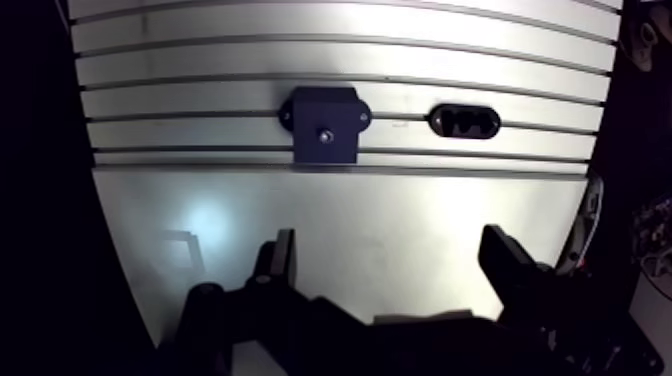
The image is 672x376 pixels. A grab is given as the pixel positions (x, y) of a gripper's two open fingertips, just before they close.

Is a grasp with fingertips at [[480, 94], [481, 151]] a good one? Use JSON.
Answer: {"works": true}

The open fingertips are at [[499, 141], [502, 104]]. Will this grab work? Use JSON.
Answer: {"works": false, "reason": "slips"}

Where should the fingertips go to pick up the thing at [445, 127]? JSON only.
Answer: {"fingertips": [[466, 142], [468, 104]]}

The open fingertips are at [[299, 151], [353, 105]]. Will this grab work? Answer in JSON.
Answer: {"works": false, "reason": "too_narrow"}

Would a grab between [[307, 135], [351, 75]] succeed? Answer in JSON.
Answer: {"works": false, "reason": "finger_hits_object"}

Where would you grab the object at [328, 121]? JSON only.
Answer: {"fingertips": [[288, 125], [363, 125]]}

